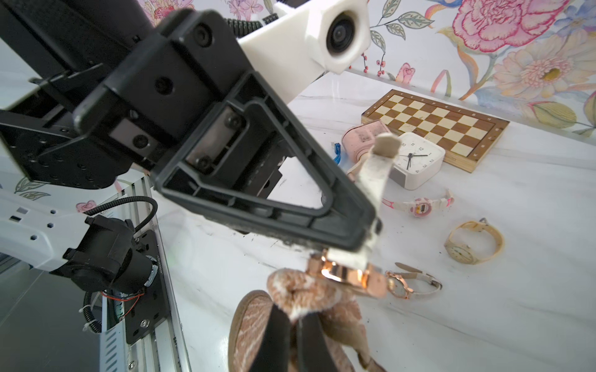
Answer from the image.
The range from the camera to the striped cloth at <300, 290> is eight centimetres.
The range from the camera to the point at <73, 244> is twenty-eight centimetres.
The range from the camera to the point at <512, 201> is thirty-three centimetres.
The range from the camera to the point at <205, 298> is thirty-five centimetres.
The range from the camera to the point at <134, 338> is thirty-three centimetres.
